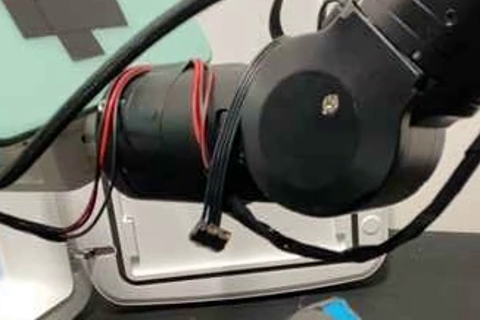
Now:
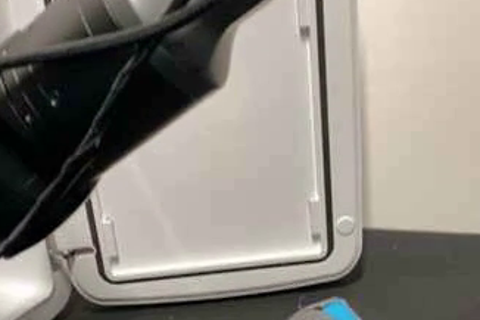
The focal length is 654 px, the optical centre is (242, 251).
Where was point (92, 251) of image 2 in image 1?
[112, 251]
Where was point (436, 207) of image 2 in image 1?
[463, 207]
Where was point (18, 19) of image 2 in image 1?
hidden
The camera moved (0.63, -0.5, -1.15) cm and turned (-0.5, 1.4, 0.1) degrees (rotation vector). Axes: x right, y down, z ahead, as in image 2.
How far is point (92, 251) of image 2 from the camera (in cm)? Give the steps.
Same point in image 1: (112, 251)
Lens distortion: small
With the camera's turn undone = (112, 251) rotated by (0.5, -1.4, -0.1) degrees = (95, 246)
Disparity in y = 246 − 251 = -5 px, too small to triangulate
Depth by eye ≈ 58.8 cm
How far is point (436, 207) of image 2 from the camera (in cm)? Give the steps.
Same point in image 1: (463, 207)
Lens distortion: small
With the camera's turn undone = (463, 207) rotated by (0.5, -1.4, -0.1) degrees = (445, 201)
Disparity in x = 445 − 436 = 9 px, too small to triangulate
Depth by eye ≈ 67.5 cm
